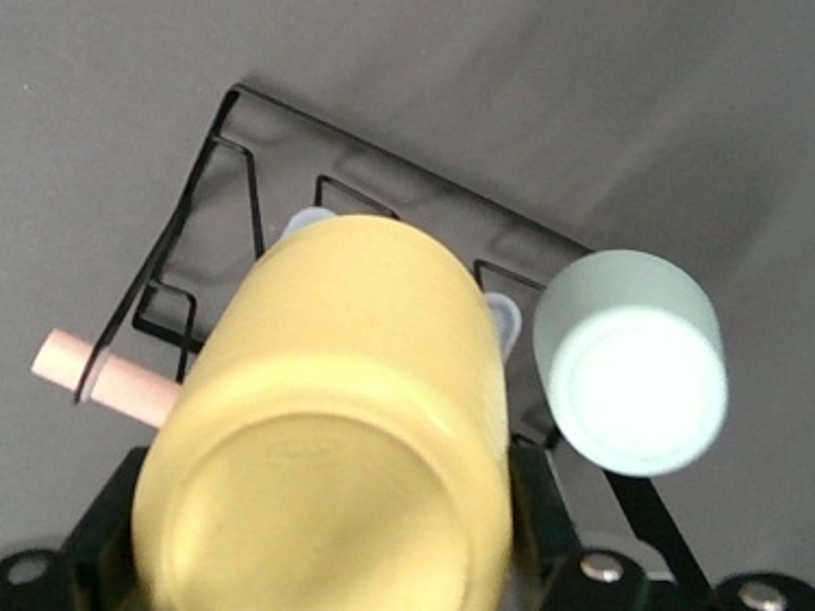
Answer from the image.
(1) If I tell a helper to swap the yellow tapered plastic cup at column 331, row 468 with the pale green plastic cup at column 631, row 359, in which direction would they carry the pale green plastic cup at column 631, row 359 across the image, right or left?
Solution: left
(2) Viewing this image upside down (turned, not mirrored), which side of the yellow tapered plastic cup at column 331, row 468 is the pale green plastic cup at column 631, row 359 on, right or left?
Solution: left
